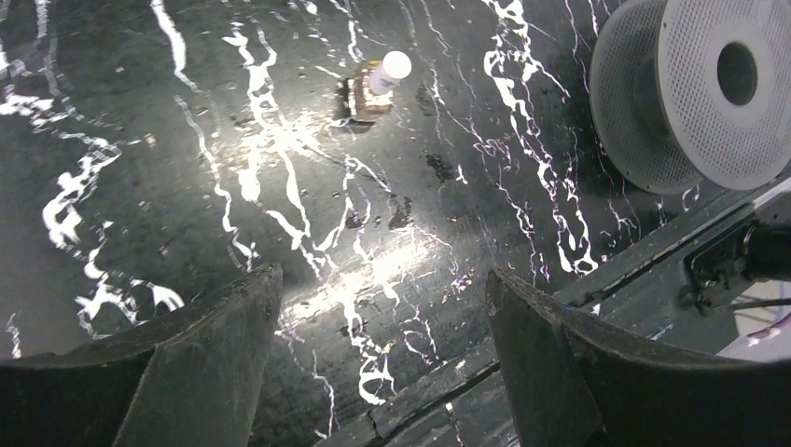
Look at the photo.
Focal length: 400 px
Query: If the picture loses rows of pixels from its top, does the white cap at (x=394, y=69) outlast the grey perforated spool at (x=649, y=158)?
Result: no
Query: Where would you grab the grey filament spool at (x=690, y=64), its left or right side, to pull it out toward the nearest side edge of the image?
Result: right
Query: With image rows numbered from the top starting at zero, is the row number of the grey filament spool at (x=690, y=64) larger than that of the grey perforated spool at (x=649, y=158)?
Result: no
Query: With sorted(objs, key=lambda o: -o.x), would the grey filament spool at (x=690, y=64) appear before or after a detection at the image's centre column?
Result: before
Query: To make the centring error on the grey perforated spool at (x=649, y=158) worse, should the camera be rotated right or left?
Result: left
Query: If an ultrasonic sensor beside the lens pinged both, which echo would return first: the white cap at (x=394, y=69) or the grey perforated spool at (x=649, y=158)?
Result: the white cap
